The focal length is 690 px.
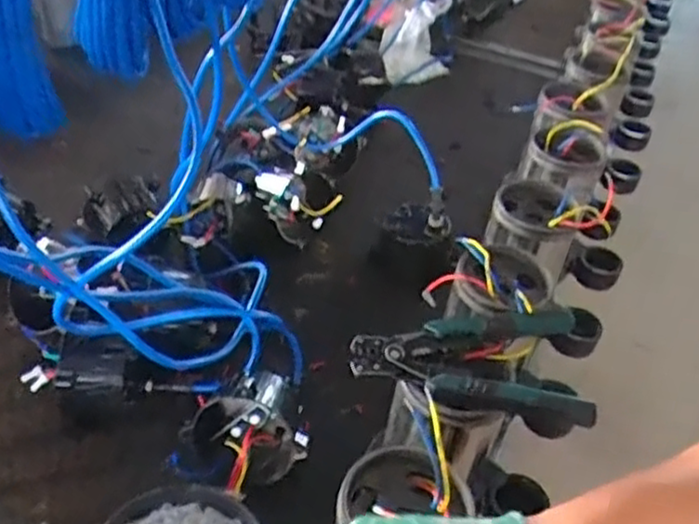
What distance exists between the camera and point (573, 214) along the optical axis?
2.289ft

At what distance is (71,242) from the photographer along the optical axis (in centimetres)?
83.2

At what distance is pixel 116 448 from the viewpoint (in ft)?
2.143

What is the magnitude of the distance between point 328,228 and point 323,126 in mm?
216

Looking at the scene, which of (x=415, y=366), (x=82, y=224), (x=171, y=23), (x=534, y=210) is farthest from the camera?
(x=82, y=224)

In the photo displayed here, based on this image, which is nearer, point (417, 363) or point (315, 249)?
point (417, 363)

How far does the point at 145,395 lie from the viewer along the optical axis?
2.270 ft

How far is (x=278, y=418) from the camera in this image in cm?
64.9

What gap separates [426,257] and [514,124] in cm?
34.2

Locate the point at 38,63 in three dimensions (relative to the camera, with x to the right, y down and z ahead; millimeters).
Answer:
(-193, -123, 429)

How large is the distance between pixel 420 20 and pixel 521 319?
868 millimetres

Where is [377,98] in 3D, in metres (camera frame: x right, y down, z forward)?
(0.051, -0.293, 1.234)

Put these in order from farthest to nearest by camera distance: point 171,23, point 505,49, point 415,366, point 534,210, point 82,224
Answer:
point 505,49
point 82,224
point 534,210
point 171,23
point 415,366

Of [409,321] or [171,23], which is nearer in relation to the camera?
[171,23]

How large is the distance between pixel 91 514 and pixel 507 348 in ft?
1.292

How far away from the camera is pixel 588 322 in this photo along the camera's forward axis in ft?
2.610

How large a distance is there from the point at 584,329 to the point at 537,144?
8.83 inches

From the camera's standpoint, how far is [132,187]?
32.55 inches

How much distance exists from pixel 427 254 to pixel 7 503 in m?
0.511

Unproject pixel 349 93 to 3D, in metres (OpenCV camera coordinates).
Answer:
(0.001, -0.283, 1.157)

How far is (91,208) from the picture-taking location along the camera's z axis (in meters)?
0.813

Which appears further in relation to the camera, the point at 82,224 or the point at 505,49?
the point at 505,49

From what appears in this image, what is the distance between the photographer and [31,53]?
0.423 metres
